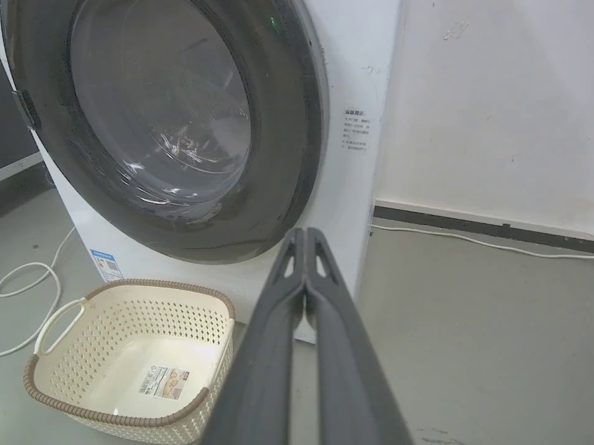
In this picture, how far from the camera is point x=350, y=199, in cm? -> 39.8 cm
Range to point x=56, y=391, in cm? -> 48.0 cm
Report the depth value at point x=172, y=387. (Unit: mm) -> 564 mm
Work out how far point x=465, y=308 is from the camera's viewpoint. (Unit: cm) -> 71.7 cm
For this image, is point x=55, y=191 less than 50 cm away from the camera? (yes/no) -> No
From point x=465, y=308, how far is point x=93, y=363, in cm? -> 80.8 cm
